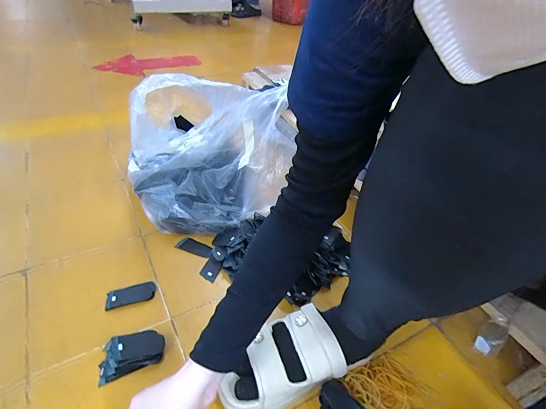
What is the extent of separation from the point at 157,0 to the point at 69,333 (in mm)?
1750

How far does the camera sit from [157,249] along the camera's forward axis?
60.5 centimetres

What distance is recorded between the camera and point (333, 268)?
23.74 inches

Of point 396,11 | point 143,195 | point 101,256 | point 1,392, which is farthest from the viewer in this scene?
point 143,195

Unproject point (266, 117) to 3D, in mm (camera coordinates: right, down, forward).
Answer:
(-13, -172, 621)

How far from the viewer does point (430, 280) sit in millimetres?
268

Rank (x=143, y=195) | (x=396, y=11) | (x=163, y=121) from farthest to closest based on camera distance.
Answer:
(x=163, y=121), (x=143, y=195), (x=396, y=11)

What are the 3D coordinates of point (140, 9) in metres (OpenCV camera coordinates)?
(-0.685, -1.006, 1.591)

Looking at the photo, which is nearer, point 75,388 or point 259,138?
point 75,388

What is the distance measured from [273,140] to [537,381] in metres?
0.54

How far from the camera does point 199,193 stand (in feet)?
2.11

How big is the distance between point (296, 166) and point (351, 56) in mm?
148

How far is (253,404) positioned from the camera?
39.9 centimetres

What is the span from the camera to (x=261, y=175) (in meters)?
0.62

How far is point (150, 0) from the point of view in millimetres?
1616

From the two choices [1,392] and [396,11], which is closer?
[396,11]

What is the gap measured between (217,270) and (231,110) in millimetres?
309

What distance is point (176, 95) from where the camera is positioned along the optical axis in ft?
2.65

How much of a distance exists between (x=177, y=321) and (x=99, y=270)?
0.17m

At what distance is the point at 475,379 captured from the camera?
22.46 inches

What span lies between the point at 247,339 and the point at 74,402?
0.849ft

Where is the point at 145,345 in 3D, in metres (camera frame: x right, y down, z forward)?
(-0.187, 0.207, 0.455)

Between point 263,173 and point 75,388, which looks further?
point 263,173
